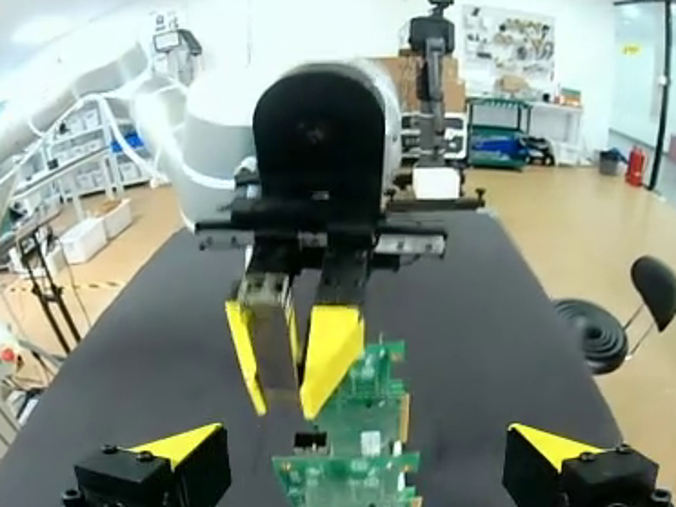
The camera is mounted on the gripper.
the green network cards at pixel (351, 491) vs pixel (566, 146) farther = pixel (566, 146)
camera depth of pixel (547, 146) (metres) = 3.74
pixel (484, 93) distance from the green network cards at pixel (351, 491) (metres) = 4.44
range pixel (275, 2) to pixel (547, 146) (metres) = 3.42
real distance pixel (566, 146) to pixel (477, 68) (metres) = 1.38
